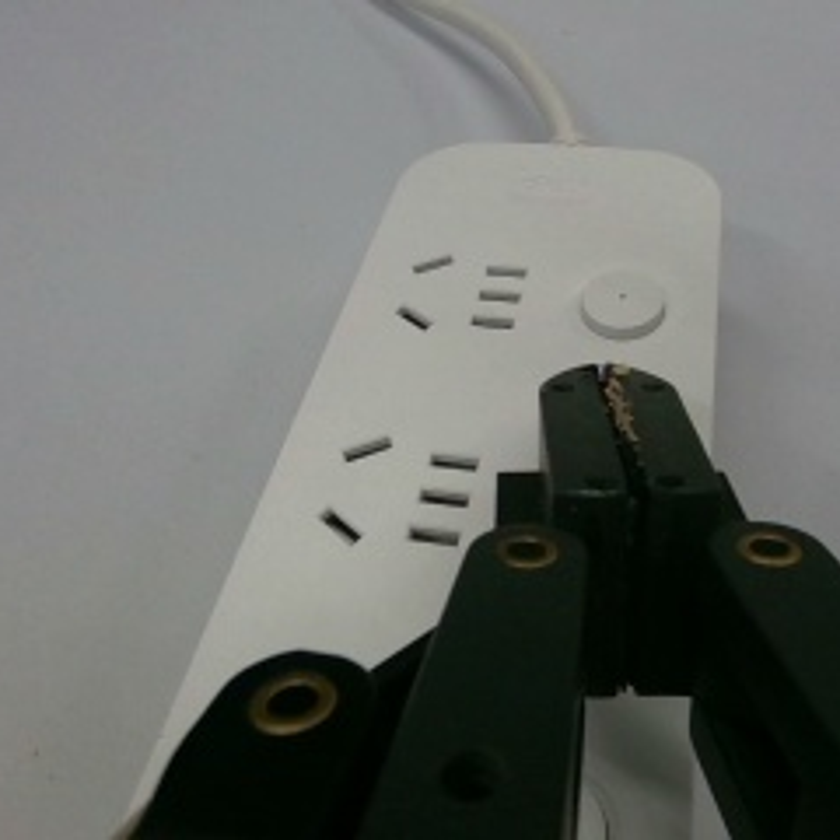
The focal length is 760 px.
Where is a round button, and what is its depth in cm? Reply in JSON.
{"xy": [624, 306], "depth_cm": 13.4}
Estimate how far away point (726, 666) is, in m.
0.069
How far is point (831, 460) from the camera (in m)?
0.150
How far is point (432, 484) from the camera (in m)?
0.115
